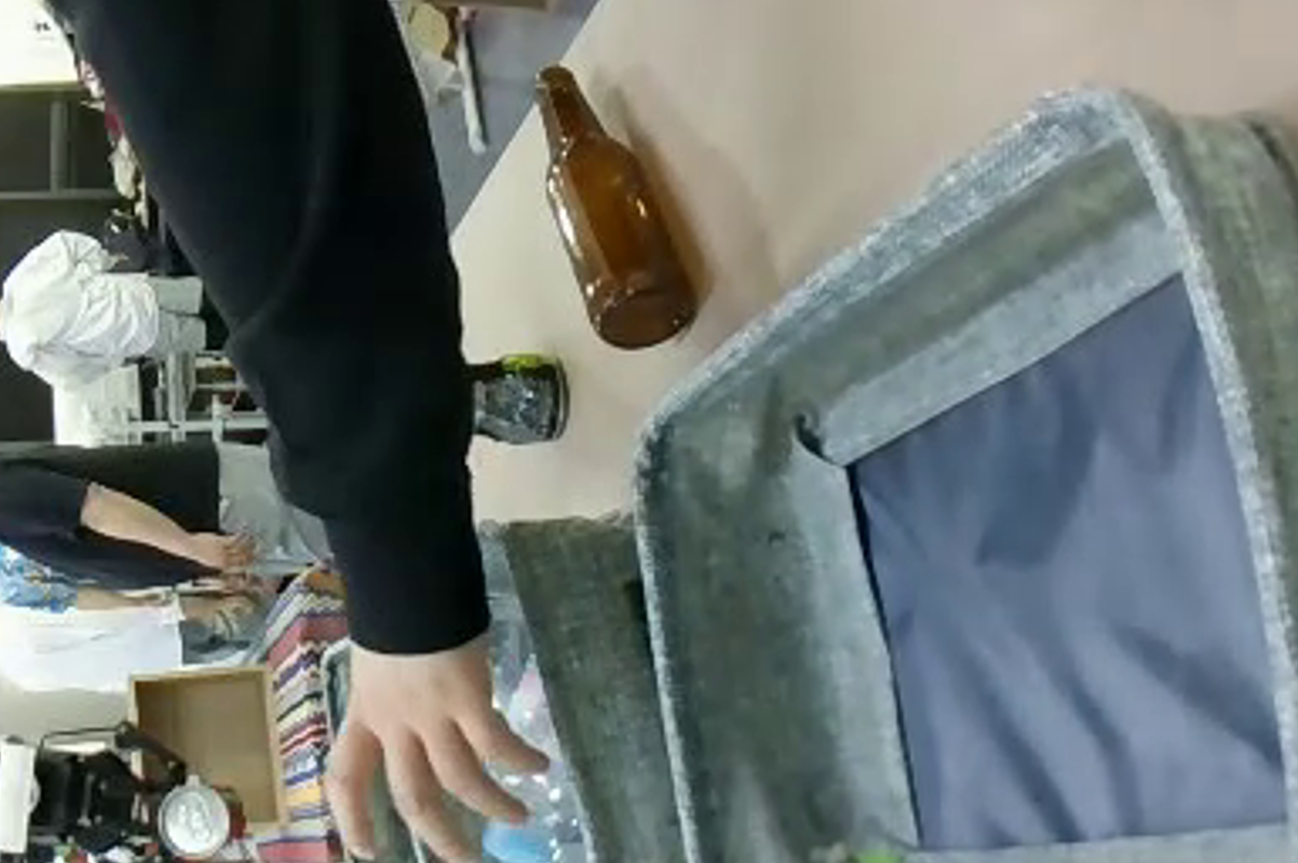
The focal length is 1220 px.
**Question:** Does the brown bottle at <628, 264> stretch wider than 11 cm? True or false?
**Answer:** false

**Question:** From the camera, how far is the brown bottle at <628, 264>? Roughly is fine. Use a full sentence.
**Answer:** The camera sees the brown bottle at <628, 264> at a depth of 60 cm.

